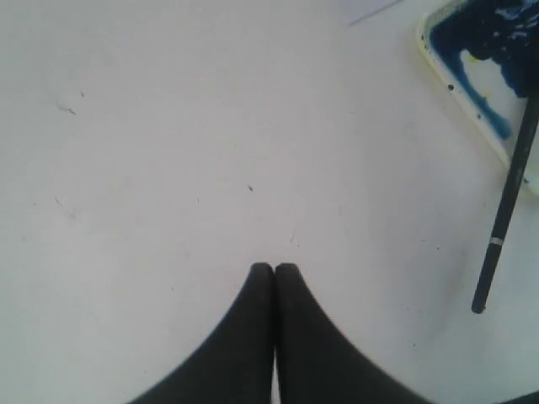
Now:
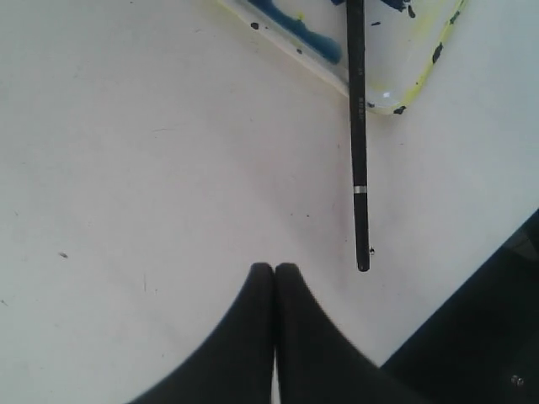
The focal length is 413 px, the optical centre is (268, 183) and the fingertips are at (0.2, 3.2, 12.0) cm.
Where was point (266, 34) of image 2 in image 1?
[457, 96]
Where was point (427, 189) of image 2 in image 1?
out of view
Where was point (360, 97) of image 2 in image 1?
[519, 168]
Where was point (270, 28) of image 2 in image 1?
[462, 93]
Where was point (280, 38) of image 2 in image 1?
[467, 103]
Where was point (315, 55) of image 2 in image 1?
[490, 126]
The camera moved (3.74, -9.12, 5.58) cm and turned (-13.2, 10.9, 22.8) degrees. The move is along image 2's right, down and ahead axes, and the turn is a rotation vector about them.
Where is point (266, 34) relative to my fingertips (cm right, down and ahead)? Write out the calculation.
In image 1: (457, 96)
Lens distortion: small
Corrected for the turn = (457, 96) rotated by (13.2, -10.9, -22.8) degrees = (315, -56)
Parallax in y = -56 - 34 = -90 px
Pixels from centre = -56 - 183 = -239 px
Depth = (focal length * move down - pixels from centre * move ahead) / parallax = (413 * (-9.12) - (-239) * 5.58) / (-90) = (-3766.56 - (-1333.62)) / (-90) = -2432.94 / (-90) = 27.0 cm
Right of the camera = (x - centre x) * depth / focal length = (266 - 268) * 27.0 / 413 = -0.1 cm
Down from the camera = (y - centre y) * depth / focal length = (34 - 183) * 27.0 / 413 = -9.7 cm
From the fingertips = (right, down, depth) - fingertips = (-0.1, -9.7, 27.0) - (0.2, 3.2, 12.0) = (-0.3, -12.9, 15.0) cm
Would closing now pinch that exact spot? no
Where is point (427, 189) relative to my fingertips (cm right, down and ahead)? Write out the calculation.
In image 1: out of view, so can't triangulate
Depth by eye: about 32.4 cm
Right of the camera = (x - centre x) * depth / focal length = (427 - 268) * 32.4 / 413 = 12.5 cm
Down from the camera = (y - centre y) * depth / focal length = (189 - 183) * 32.4 / 413 = 0.5 cm
From the fingertips = (right, down, depth) - fingertips = (12.5, 0.5, 32.4) - (0.2, 3.2, 12.0) = (12.3, -2.7, 20.4) cm
Would closing now pinch that exact spot? no
